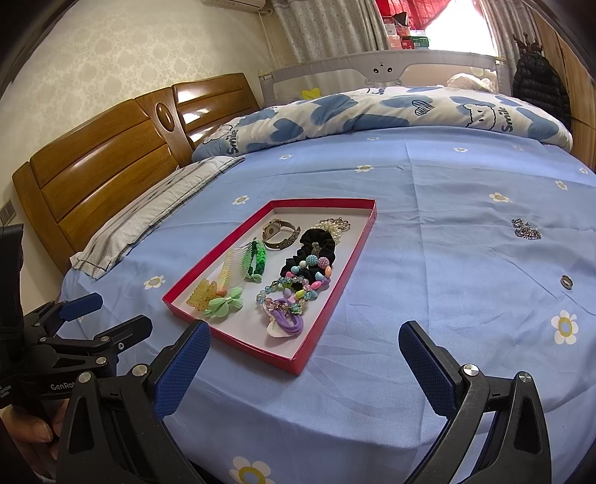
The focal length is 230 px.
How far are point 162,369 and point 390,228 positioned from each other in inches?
12.95

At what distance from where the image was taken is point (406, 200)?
0.37m

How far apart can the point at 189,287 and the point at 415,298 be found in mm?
297

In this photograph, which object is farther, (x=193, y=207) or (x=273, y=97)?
(x=273, y=97)

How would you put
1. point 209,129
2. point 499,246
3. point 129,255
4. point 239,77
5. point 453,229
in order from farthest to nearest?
point 239,77, point 209,129, point 129,255, point 453,229, point 499,246

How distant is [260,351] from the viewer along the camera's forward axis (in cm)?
17.6

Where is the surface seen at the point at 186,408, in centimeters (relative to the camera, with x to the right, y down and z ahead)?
(-11.4, 14.9, 16.6)

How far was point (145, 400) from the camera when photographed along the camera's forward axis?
4.7 cm

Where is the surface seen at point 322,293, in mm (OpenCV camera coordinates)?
(21, 42, 253)

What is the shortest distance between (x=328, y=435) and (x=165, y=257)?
451 mm

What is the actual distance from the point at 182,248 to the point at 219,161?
571 millimetres

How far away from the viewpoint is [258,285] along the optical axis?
29.2cm

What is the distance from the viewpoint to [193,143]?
111.8cm

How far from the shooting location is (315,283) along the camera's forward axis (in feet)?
0.81

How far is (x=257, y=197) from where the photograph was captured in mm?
545

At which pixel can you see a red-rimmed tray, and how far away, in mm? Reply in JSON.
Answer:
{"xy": [324, 317], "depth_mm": 212}

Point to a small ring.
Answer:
(566,282)

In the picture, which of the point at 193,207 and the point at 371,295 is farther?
the point at 193,207

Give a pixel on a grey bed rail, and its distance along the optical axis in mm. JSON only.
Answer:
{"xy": [384, 69], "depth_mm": 1109}

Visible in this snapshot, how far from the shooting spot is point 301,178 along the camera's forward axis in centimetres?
56.8
